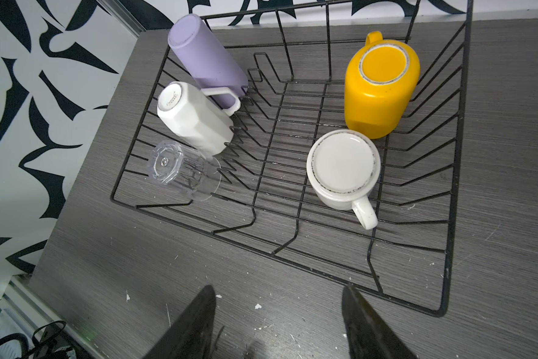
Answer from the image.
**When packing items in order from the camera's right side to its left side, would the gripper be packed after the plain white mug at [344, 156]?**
yes

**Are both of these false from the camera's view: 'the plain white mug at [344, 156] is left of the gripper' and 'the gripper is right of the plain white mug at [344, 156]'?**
yes

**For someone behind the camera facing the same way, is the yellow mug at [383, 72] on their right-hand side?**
yes

